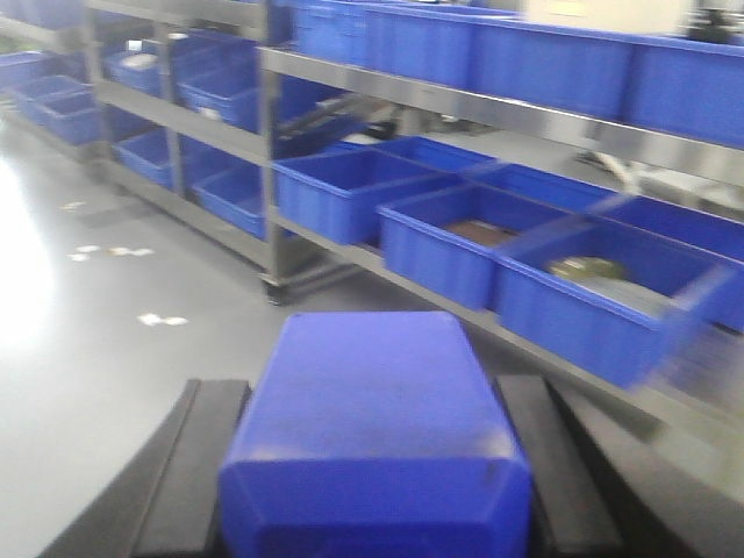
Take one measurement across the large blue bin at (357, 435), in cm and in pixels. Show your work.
Actual size: about 4.1 cm
Edge pixels: (236, 435), (514, 435)
Size in the image = 514 - 236 = 278 px
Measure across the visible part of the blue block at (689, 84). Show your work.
Actual size: about 15.7 cm
Edge pixels: (684, 135), (695, 42)
Size in the image = sqrt((695 - 684)^2 + (135 - 42)^2) = 94 px
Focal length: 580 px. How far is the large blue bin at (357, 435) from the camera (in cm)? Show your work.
Distance = focal length * actual size / size in the image = 580 * 4.1 / 278 = 8.6 cm
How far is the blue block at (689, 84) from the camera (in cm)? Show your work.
Distance = focal length * actual size / size in the image = 580 * 15.7 / 94 = 96.9 cm
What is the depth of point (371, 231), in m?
1.787
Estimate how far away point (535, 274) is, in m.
1.240
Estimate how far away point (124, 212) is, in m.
2.822
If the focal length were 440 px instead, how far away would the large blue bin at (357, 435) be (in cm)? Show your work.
Distance = focal length * actual size / size in the image = 440 * 4.1 / 278 = 6.5 cm
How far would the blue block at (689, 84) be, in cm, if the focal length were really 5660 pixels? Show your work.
Distance = focal length * actual size / size in the image = 5660 * 15.7 / 94 = 945.3 cm
